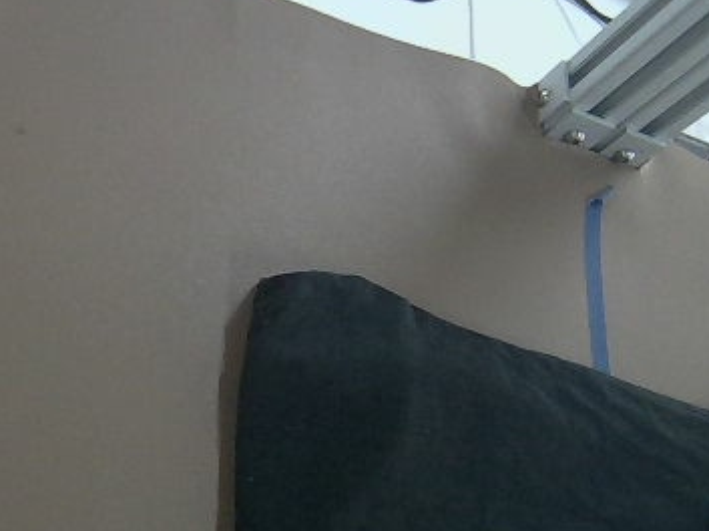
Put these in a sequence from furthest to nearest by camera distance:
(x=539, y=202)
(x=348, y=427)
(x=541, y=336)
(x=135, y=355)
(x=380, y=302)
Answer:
(x=539, y=202) > (x=541, y=336) > (x=380, y=302) > (x=348, y=427) > (x=135, y=355)

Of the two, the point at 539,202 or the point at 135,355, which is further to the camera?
the point at 539,202

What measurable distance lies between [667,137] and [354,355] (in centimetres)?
22.3

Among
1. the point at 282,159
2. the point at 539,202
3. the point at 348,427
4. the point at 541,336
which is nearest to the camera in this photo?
the point at 348,427

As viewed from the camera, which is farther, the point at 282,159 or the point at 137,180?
the point at 282,159

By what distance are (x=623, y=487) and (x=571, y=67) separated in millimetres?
208

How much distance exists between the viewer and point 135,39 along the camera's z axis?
403 mm

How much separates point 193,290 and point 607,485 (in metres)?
0.199

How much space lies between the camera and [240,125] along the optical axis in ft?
1.345

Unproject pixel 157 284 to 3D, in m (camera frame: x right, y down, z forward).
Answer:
(-0.076, 0.007, 0.357)

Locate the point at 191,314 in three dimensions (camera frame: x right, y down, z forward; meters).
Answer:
(-0.063, 0.019, 0.358)

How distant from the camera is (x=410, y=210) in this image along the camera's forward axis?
43.7cm

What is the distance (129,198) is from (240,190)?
5.0 cm

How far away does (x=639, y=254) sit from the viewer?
0.498 meters

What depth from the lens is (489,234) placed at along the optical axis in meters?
0.453

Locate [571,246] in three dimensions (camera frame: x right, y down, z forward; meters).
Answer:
(0.106, -0.009, 0.476)

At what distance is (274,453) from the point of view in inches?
13.44

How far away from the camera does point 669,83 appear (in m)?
0.460

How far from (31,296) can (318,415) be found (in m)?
0.117

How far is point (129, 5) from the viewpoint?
1.342 ft

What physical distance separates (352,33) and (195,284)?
169mm

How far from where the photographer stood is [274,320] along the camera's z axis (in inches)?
14.31

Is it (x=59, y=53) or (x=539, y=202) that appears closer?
(x=59, y=53)
